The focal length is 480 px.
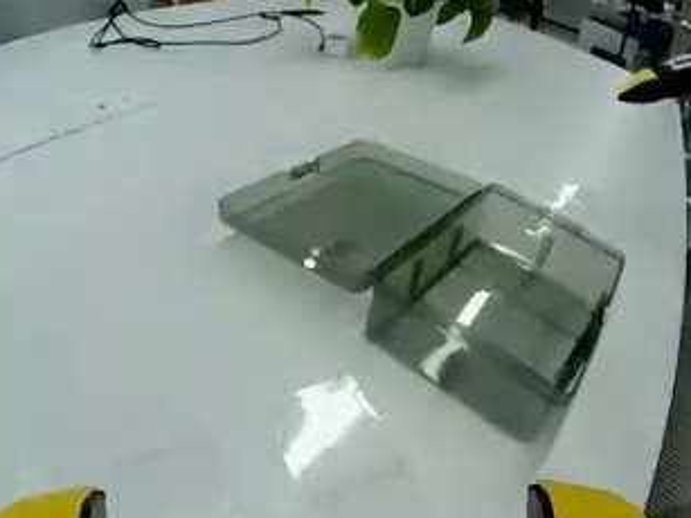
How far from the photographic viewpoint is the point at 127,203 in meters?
0.328

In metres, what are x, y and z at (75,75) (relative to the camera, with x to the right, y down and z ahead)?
(-0.376, -0.267, 0.557)

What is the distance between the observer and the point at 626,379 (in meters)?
0.262

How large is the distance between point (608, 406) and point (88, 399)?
28.7cm

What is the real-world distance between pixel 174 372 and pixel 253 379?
0.040 m

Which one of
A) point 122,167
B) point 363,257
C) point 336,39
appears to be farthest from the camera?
point 336,39

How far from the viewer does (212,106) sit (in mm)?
491

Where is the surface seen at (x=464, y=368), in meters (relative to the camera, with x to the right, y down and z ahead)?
(0.058, 0.052, 0.219)

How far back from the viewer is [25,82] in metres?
0.535

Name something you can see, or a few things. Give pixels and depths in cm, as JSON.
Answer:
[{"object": "box", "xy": [494, 289], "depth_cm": 31.0}]

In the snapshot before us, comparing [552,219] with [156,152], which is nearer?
[552,219]

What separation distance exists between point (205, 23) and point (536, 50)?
921 millimetres

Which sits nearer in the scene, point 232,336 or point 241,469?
point 241,469

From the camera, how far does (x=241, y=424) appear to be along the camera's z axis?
205 mm

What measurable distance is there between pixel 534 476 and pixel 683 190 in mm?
585

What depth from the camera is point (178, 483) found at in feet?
0.578

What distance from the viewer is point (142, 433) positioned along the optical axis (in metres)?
0.191

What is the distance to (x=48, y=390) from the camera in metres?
0.195
